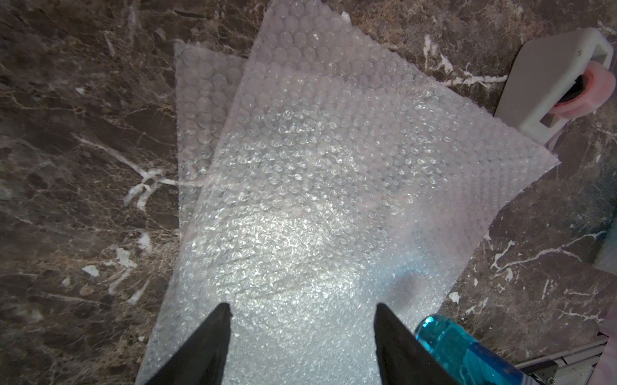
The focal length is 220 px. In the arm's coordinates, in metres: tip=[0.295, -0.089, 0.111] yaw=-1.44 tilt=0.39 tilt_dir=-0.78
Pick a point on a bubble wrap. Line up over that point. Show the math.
Bubble wrap: pixel (365, 173)
Where the gripper would land: (265, 228)
Offset right in the image: about 0.095 m
Offset up in the image: about 0.040 m
Image right, in the arm's axes = (cos(yaw), sin(yaw)) = (cos(-1.44), sin(-1.44)) = (0.130, -0.991)
Image up, in the arm's axes = (-sin(yaw), cos(yaw)) = (0.991, 0.130)
Move = offset right * image right + offset up * image up = 0.095 * (0.130, -0.991) + 0.040 * (0.991, 0.130) = (0.052, -0.089) m
Goal = tip + move = (0.295, -0.089) + (0.052, -0.089) = (0.347, -0.178) m
Distance to move = sqrt(0.052^2 + (-0.089)^2) = 0.103 m
Lined up to begin with (within 0.02 m)? 0.103 >= 0.02, so no
